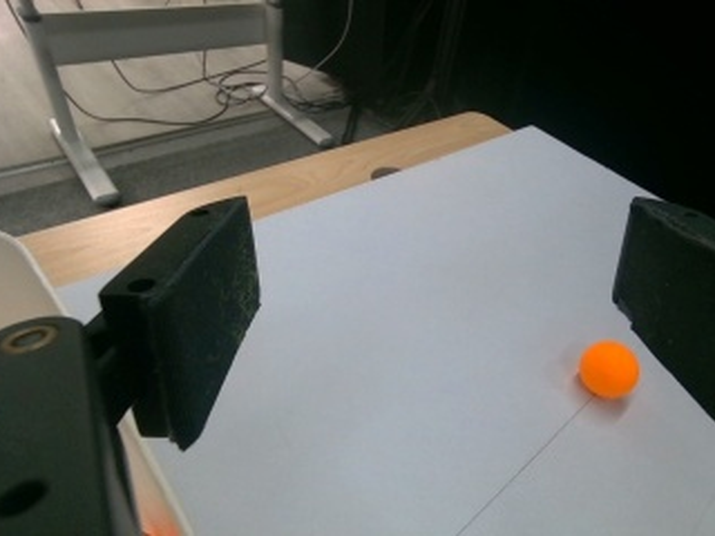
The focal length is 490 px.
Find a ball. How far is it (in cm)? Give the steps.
Location: (608, 369)
Opposite edges: (608, 340), (608, 400)
Apparent size = 400 - 340 = 60 px
Real size ≈ 4.2 cm
Depth = focal length · real size / apparent size = 490 · 4.2 / 60 = 34.3 cm
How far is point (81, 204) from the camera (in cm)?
142.1
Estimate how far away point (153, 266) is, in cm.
7.6
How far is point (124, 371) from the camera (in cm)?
7.2
